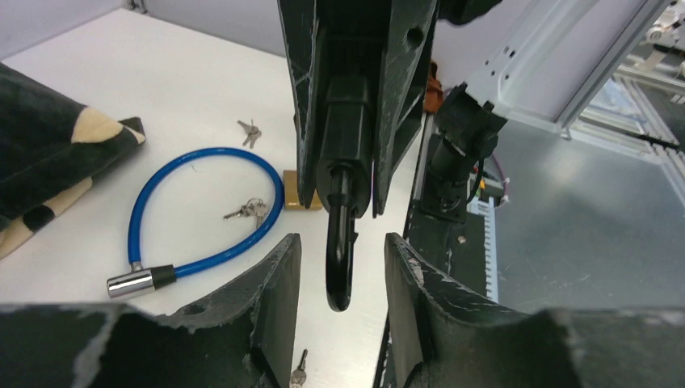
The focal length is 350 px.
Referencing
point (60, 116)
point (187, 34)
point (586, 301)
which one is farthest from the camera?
point (187, 34)

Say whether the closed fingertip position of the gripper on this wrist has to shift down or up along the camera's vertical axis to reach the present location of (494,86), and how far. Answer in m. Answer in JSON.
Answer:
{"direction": "up", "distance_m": 0.154}

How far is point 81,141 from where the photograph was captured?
39.0 cm

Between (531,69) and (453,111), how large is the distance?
10.2 cm

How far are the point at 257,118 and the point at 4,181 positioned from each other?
33.1cm

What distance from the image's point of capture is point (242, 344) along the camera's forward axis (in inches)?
2.43

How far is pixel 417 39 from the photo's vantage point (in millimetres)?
157

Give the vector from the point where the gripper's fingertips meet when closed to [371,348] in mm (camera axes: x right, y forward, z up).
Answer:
(27, 222, -145)

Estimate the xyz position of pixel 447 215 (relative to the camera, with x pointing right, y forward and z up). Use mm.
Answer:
(146, 510, -29)

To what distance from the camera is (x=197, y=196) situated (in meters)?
0.458

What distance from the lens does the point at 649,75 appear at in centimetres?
104.7

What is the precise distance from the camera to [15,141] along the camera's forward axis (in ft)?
1.120

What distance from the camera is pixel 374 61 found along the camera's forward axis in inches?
7.25

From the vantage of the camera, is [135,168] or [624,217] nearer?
[135,168]

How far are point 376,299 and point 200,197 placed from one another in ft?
0.857

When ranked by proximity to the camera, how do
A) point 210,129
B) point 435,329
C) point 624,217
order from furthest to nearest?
point 624,217 > point 210,129 > point 435,329

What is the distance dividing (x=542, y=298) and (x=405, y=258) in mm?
432

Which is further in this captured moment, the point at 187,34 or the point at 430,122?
the point at 187,34

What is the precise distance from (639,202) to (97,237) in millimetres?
857

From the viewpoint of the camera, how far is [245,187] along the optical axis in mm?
484

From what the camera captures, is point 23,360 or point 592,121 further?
point 592,121

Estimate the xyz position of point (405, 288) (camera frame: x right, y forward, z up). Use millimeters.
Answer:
(15, 94, -25)

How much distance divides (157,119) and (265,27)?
383 mm

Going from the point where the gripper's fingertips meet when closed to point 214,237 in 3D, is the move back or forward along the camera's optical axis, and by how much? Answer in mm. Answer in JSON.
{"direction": "forward", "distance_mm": 274}

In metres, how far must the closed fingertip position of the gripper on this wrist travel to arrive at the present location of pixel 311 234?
0.310

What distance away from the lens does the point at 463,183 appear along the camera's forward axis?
0.549 meters

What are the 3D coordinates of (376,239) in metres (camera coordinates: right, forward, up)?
(0.038, 0.467, -0.059)
